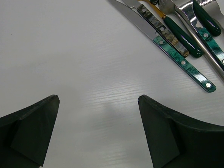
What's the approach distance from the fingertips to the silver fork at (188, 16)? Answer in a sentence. Depth-wise, along the approach, the silver fork at (188, 16) lies in front of the fingers by 0.135 m.
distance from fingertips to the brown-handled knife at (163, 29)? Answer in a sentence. The brown-handled knife at (163, 29) lies roughly 0.165 m from the fingertips.
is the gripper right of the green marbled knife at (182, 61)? Nope
